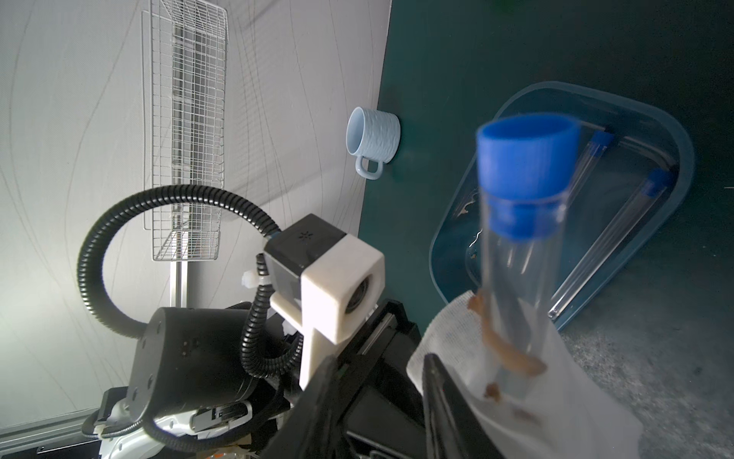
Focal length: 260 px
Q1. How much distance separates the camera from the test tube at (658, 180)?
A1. About 8.3 inches.

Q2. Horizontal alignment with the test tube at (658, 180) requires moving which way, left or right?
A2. Right.

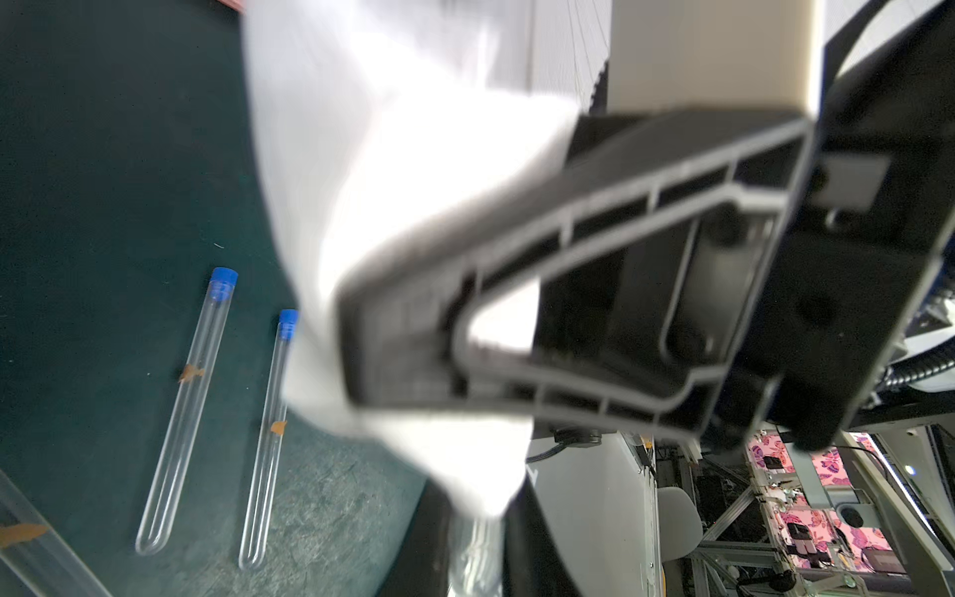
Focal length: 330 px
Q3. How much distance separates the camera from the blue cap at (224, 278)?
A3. About 9.5 inches.

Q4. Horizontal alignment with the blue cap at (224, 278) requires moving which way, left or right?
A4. Left.

